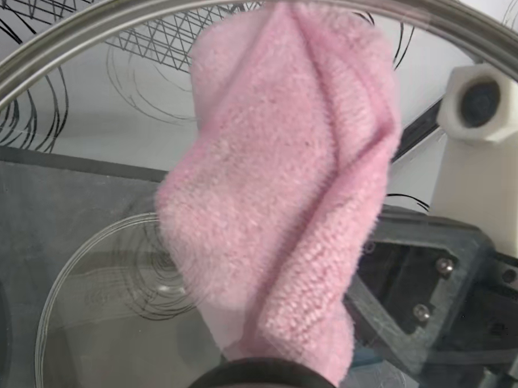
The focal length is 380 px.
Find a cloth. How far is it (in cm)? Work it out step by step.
Pixel: (270, 198)
Edge pixels: (179, 162), (381, 205)
Apparent span = sqrt((381 - 179)^2 + (205 - 162)^2) = 207 px
True span ≈ 6.9 cm
Distance from the camera = focal length * true span / apparent span = 380 * 6.9 / 207 = 12.7 cm
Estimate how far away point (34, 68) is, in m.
0.139
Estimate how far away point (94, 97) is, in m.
0.507
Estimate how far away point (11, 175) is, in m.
0.480
